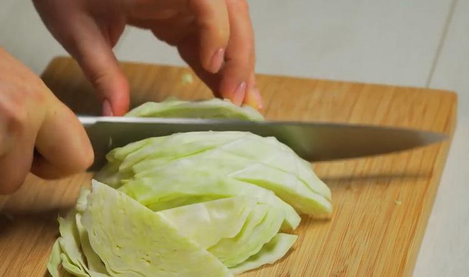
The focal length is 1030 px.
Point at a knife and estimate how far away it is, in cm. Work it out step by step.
Pixel: (283, 130)
Opposite edges: (83, 125), (446, 138)
Span in the image = √((446 − 83)² + (138 − 125)²) = 363 px
Actual span ≈ 19.7 cm
Depth = focal length × actual span / span in the image = 1030 × 19.7 / 363 = 55.9 cm
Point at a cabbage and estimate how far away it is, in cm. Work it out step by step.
Pixel: (221, 167)
Opposite edges: (108, 154), (327, 187)
Span in the image = √((327 − 108)² + (187 − 154)²) = 221 px
Actual span ≈ 11.7 cm
Depth = focal length × actual span / span in the image = 1030 × 11.7 / 221 = 54.5 cm
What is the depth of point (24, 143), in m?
0.488
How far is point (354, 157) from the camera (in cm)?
57.3
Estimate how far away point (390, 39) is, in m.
0.722
